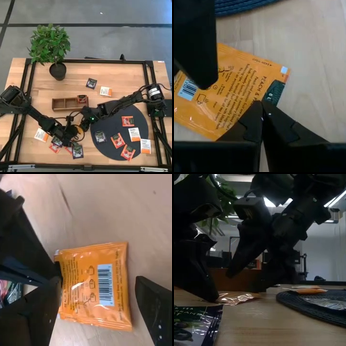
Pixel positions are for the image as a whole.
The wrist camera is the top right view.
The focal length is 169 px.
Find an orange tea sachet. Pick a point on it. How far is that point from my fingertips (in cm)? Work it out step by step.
Where the fingertips would meet: at (260, 109), depth ≈ 11.0 cm
Orange tea sachet: at (223, 97), depth ≈ 11.4 cm
Ahead = object depth − fingertip depth = 11.4 − 11.0 = 0.4 cm
Right of the fingertips ≈ -2.5 cm
Down from the fingertips ≈ -0.7 cm
Total distance = √(ahead² + right² + down²) = √(0.4² + (-2.5)² + (-0.7)²) = 2.6 cm
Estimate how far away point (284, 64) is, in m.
0.115
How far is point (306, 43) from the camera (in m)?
0.118
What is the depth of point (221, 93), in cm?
11.6
